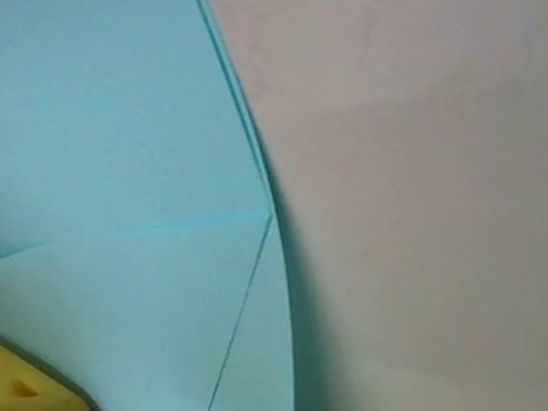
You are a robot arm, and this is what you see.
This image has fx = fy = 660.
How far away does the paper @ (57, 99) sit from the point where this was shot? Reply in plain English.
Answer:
The z-distance from the camera to the paper @ (57, 99) is 8.3 centimetres.
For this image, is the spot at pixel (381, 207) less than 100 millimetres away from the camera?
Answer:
yep
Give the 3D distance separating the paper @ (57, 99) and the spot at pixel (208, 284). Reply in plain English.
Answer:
Straight-line distance, the paper @ (57, 99) to the spot at pixel (208, 284): 3.1 centimetres.
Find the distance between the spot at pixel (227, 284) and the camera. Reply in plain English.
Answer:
Measured from the camera, the spot at pixel (227, 284) is 7.6 centimetres away.
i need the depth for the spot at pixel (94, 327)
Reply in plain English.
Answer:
In camera coordinates, the spot at pixel (94, 327) has a depth of 10.5 centimetres.
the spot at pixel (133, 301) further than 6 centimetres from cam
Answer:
yep
